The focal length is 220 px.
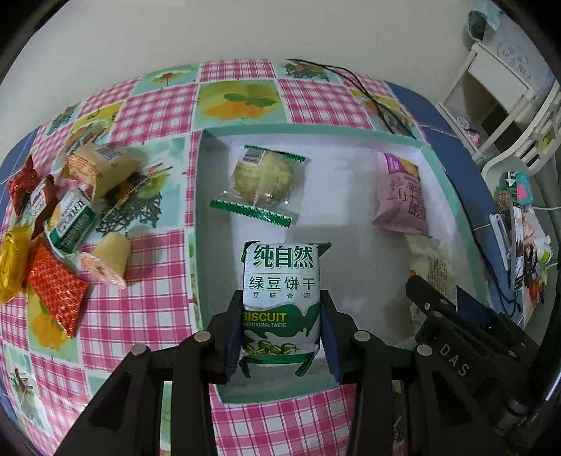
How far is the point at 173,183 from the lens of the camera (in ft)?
0.612

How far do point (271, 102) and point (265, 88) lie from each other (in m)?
0.038

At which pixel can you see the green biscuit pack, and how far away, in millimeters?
[281,294], 103 millimeters

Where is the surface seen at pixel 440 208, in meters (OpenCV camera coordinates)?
(0.211, -0.042, 0.223)

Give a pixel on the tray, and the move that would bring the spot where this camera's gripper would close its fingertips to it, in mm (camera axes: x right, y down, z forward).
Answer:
[345,205], offset (63, -70, 69)

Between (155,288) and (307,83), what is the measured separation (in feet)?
1.137

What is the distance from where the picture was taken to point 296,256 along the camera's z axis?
11.2cm

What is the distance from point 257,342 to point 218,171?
0.518 feet

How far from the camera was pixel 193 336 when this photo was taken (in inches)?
3.00

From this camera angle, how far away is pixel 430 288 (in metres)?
0.124

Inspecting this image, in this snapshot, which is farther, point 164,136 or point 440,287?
point 164,136

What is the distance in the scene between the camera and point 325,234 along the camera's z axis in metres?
0.185

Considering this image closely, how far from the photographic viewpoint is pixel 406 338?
0.159 m

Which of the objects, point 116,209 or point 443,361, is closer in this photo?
point 443,361

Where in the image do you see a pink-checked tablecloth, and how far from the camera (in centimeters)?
[154, 112], 21.4 centimeters

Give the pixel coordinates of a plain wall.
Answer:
(245,31)

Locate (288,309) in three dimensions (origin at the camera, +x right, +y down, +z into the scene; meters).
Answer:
(0.004, 0.033, 0.101)

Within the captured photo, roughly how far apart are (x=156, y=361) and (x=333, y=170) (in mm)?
218

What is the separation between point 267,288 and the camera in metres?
0.105

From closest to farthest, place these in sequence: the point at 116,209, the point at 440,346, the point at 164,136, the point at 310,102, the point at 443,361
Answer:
1. the point at 443,361
2. the point at 440,346
3. the point at 116,209
4. the point at 164,136
5. the point at 310,102

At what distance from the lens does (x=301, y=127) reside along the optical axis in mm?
201
